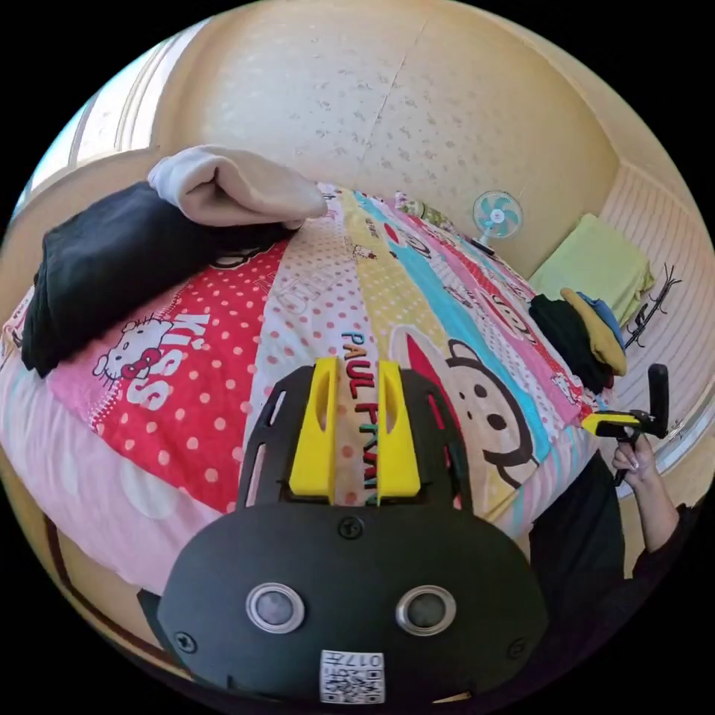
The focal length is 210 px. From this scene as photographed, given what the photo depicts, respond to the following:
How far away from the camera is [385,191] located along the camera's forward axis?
1368 millimetres

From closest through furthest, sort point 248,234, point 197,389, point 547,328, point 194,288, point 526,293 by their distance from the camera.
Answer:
1. point 197,389
2. point 194,288
3. point 248,234
4. point 547,328
5. point 526,293

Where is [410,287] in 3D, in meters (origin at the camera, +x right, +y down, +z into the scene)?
(0.101, -0.162, 0.410)

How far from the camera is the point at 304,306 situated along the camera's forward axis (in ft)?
0.853

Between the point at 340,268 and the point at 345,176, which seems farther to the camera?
the point at 345,176

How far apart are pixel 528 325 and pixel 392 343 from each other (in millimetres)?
706

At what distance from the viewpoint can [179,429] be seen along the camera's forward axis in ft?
0.382

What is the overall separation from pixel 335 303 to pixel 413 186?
181.8 cm

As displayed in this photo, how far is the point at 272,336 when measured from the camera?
0.695 feet

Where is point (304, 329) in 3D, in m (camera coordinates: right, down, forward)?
(-0.066, -0.041, 0.234)

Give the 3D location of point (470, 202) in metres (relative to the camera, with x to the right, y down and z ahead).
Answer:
(1.005, -1.509, 1.443)

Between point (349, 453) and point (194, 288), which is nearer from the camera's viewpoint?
point (349, 453)

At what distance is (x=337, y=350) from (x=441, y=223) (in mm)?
1734

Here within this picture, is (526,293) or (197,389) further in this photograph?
(526,293)

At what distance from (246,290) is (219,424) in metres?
0.195

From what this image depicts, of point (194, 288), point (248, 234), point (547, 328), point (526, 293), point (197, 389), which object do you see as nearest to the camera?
point (197, 389)

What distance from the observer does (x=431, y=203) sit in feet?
4.810

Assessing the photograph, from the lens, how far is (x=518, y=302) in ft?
2.615

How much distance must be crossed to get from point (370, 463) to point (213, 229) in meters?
0.411

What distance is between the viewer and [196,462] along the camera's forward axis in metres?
0.108

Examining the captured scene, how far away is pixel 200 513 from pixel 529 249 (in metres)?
3.119

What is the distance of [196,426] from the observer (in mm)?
124

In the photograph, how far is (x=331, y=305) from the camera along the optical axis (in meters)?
0.278
